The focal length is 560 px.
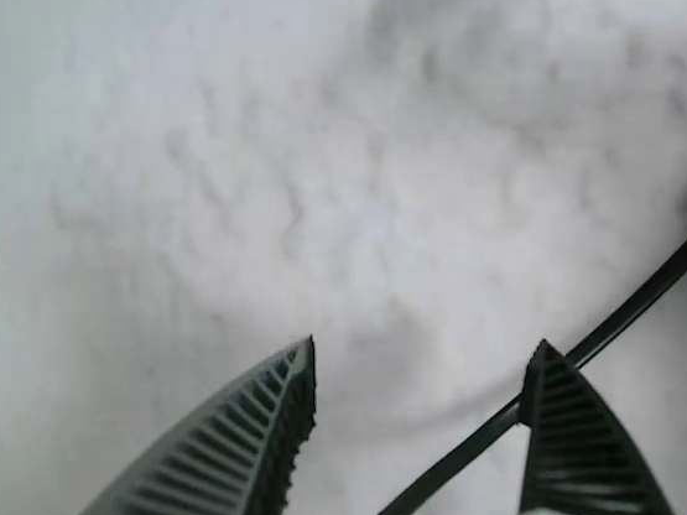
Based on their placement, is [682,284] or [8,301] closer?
[682,284]

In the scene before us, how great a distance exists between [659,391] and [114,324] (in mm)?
170

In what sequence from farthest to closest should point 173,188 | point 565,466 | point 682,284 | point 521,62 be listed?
1. point 173,188
2. point 521,62
3. point 682,284
4. point 565,466

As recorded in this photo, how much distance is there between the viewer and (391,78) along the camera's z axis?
0.608 ft

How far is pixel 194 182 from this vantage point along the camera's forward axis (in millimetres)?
197

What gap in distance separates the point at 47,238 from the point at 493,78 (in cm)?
16.7

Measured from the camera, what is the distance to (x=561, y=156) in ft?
0.55

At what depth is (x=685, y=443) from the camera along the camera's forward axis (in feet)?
0.48

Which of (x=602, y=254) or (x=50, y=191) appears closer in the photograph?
(x=602, y=254)

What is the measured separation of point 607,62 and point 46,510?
0.754 feet

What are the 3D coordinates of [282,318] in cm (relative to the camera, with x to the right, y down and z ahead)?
(-1.9, 2.0, 18.0)

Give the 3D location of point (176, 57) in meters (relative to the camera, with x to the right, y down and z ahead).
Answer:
(-0.062, -0.074, 0.208)

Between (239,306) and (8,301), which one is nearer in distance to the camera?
(239,306)

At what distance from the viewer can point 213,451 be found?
9.3 centimetres

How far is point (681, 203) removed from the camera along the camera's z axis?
0.513ft

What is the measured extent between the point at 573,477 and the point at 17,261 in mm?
202

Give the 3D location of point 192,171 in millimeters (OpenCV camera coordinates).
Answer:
(-53, -30, 198)

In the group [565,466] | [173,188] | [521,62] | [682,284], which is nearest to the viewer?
[565,466]

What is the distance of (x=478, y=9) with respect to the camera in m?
0.18

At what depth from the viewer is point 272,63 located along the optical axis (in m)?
0.20

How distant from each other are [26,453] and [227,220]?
0.10 m

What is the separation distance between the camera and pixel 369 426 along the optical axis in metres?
0.17

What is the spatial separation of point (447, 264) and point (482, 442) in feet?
0.17
